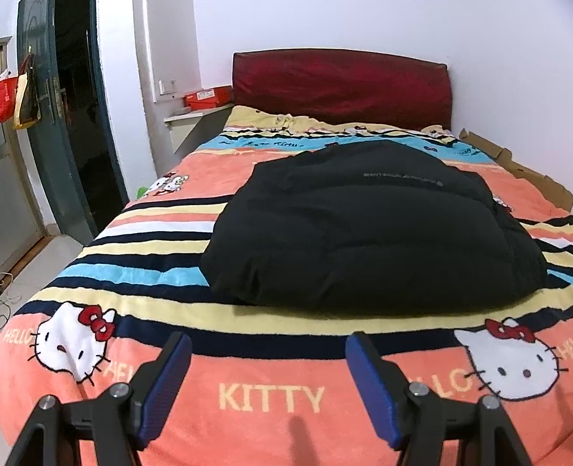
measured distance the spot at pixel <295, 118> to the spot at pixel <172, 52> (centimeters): 90.1
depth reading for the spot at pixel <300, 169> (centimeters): 41.1
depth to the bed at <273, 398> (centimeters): 20.6
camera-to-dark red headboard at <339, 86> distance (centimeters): 153.5
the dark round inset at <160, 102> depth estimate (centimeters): dark round inset not found
